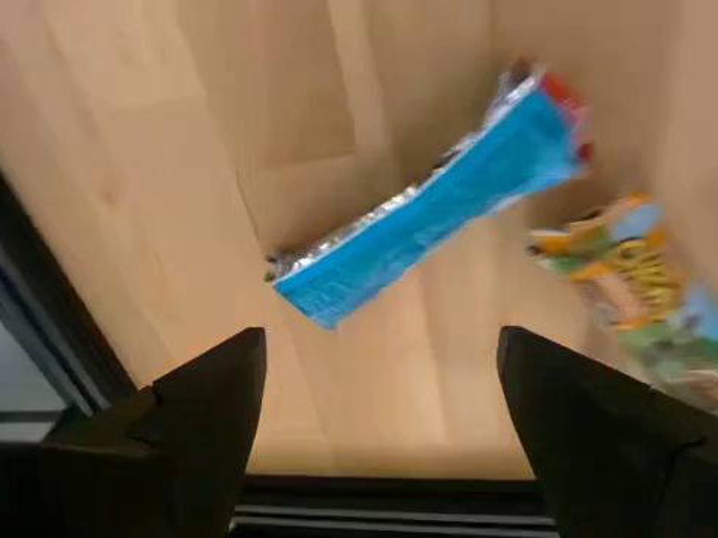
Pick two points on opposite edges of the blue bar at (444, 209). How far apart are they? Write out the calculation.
Actual size ≈ 10.7 cm
Endpoints: (313, 320), (571, 102)
Size in the image = √((571 - 313)² + (320 - 102)²) = 338 px
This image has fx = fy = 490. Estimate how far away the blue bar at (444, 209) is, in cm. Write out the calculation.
Distance = focal length · actual size / size in the image = 490 · 10.7 / 338 = 15.5 cm
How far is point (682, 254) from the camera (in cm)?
16.4
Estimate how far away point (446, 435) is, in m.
0.233
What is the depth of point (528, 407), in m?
0.097
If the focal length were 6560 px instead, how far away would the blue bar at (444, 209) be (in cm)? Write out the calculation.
Distance = focal length · actual size / size in the image = 6560 · 10.7 / 338 = 207.7 cm
